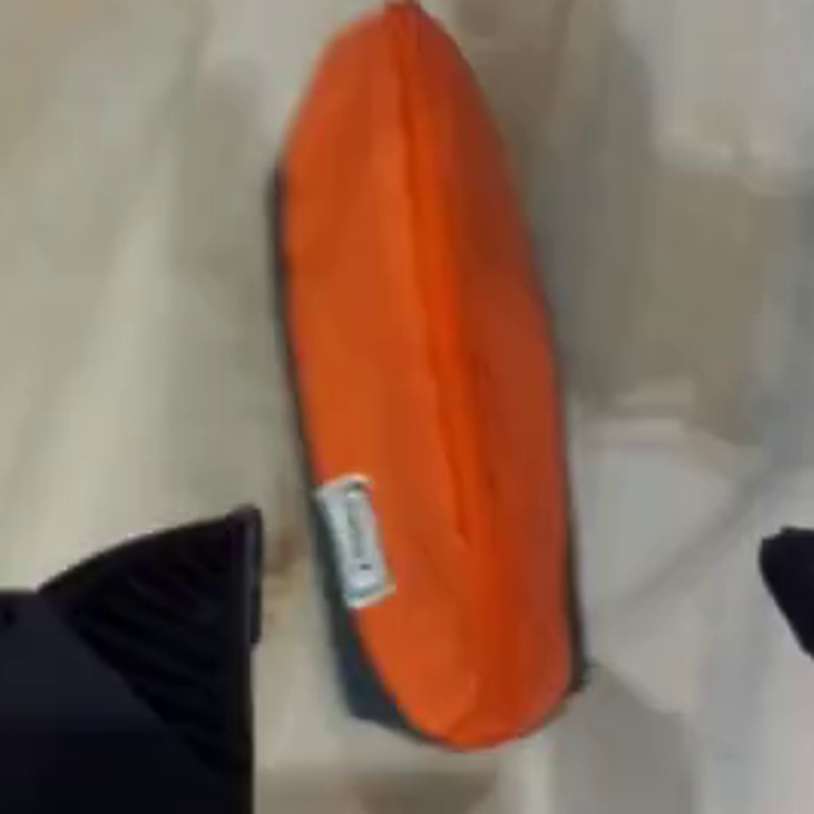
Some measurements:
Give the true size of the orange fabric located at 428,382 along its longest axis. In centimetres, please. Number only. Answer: 22.2
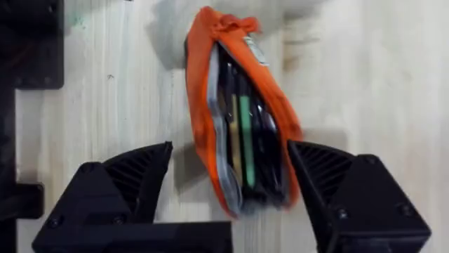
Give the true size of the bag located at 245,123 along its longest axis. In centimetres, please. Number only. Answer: 20.3
